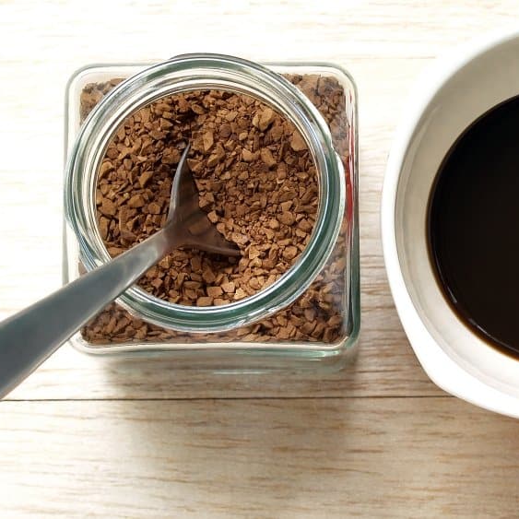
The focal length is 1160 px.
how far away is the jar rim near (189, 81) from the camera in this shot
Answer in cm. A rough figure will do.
32
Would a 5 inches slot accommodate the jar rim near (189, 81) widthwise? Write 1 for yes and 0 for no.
1
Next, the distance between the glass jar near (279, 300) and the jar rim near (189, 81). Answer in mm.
65
